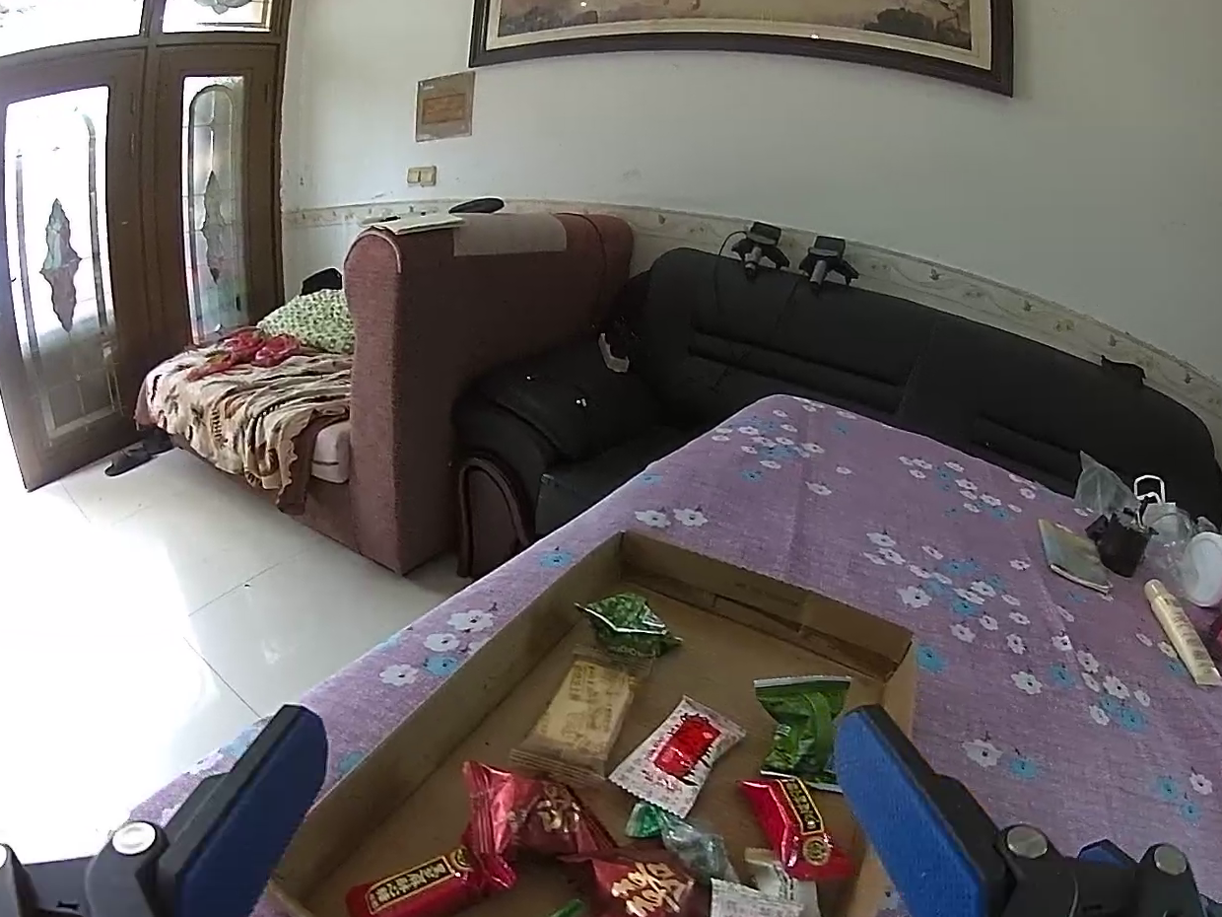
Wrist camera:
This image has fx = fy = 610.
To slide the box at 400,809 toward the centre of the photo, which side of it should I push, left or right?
left
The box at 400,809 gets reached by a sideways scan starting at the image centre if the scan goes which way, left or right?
left
